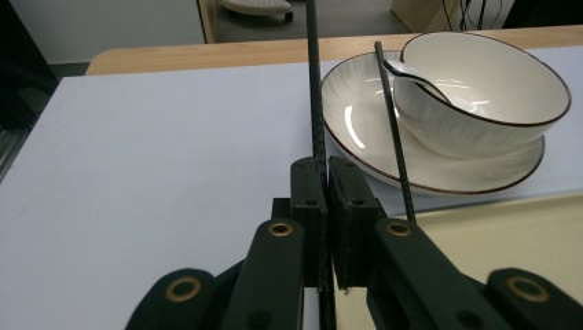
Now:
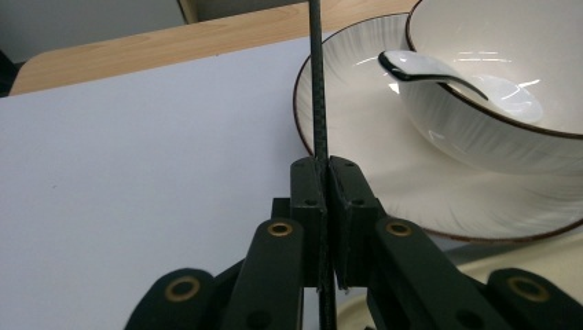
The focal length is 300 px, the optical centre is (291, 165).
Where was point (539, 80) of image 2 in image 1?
[488, 101]
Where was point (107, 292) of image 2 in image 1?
[171, 211]
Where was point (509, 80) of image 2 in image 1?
[470, 101]
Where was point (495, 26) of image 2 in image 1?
[462, 64]
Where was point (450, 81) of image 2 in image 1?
[427, 86]
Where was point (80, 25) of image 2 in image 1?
[110, 38]
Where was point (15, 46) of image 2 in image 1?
[47, 49]
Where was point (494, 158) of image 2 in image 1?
[452, 139]
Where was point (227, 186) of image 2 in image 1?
[262, 153]
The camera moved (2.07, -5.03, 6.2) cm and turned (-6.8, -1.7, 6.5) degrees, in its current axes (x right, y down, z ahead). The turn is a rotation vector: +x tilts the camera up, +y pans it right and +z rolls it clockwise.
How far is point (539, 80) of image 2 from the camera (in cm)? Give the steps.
Match in image 1: (488, 101)
Lens distortion: small
Corrected for the turn = (488, 101) rotated by (6.8, 1.7, -6.5) degrees = (498, 37)
Shift in y = 37 - 80 = -43 px
Pixels from centre = 37 - 165 = -128 px
Depth = (focal length * move down - pixels from centre * move ahead) / shift = (300 * (-5.03) - (-128) * 6.2) / (-43) = (-1509 - (-793.6)) / (-43) = -715.4 / (-43) = 16.6 cm
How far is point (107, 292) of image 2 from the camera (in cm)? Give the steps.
Match in image 1: (171, 211)
Lens distortion: small
Corrected for the turn = (171, 211) rotated by (6.8, 1.7, -6.5) degrees = (187, 187)
Shift in y = 187 - 292 = -105 px
Pixels from centre = 187 - 165 = 22 px
Depth = (focal length * move down - pixels from centre * move ahead) / shift = (300 * (-5.03) - 22 * 6.2) / (-105) = (-1509 - 136.4) / (-105) = -1645.4 / (-105) = 15.7 cm
